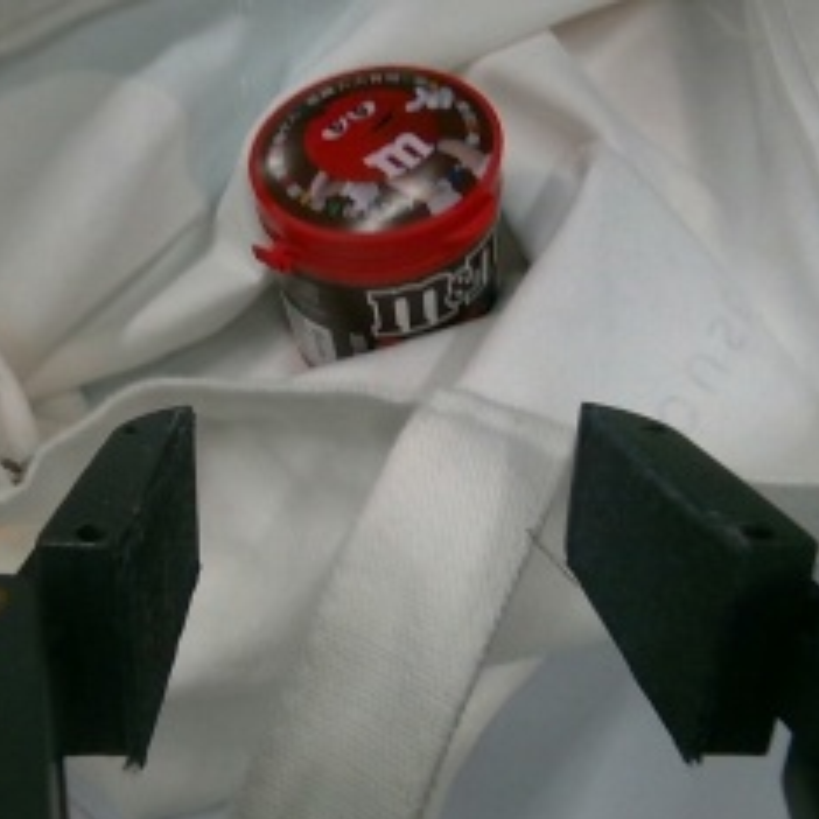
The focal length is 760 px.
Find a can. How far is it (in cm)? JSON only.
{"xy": [372, 159], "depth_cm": 18.3}
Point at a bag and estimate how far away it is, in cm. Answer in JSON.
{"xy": [764, 288], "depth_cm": 21.4}
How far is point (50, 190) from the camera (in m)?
0.217
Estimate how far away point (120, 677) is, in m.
0.073
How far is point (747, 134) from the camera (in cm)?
23.0
